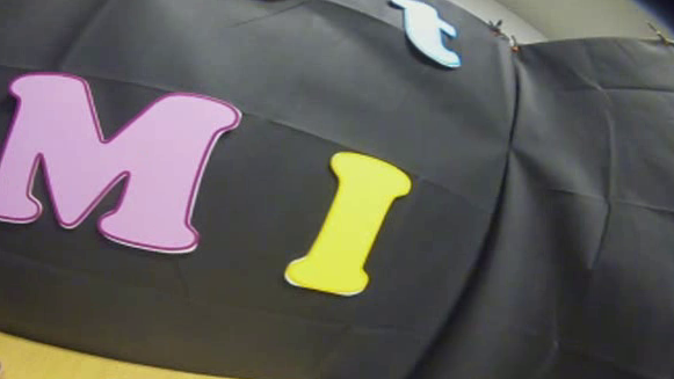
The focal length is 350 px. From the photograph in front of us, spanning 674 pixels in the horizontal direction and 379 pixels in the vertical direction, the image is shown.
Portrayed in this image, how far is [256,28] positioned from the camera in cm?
51.5

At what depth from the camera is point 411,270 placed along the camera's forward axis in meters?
0.698

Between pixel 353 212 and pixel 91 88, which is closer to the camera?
pixel 91 88

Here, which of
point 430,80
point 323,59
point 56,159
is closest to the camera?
point 56,159

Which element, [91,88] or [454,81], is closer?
[91,88]

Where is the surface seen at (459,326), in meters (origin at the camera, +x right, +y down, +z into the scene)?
(0.343, 0.351, 0.788)

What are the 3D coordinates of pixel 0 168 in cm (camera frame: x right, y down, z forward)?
(-47.4, -7.5, 33.9)

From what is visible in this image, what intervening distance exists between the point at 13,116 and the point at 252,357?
645mm

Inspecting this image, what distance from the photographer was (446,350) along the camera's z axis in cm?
78.4

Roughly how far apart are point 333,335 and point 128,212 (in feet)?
1.523

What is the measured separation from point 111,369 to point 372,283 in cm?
52.8

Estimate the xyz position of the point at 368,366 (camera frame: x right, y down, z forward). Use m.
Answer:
(0.099, 0.438, 0.705)

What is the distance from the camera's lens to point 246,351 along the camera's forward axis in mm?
566

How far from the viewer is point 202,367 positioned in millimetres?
534

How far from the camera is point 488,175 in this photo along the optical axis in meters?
0.782

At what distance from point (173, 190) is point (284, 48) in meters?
0.328

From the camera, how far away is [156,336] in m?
0.488

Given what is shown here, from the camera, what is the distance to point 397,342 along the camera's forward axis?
72.6cm

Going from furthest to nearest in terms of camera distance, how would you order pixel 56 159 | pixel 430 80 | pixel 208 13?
pixel 430 80
pixel 208 13
pixel 56 159

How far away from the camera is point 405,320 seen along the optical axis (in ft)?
2.365

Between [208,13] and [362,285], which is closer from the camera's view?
[208,13]

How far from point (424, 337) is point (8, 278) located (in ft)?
2.915

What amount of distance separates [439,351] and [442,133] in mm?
589
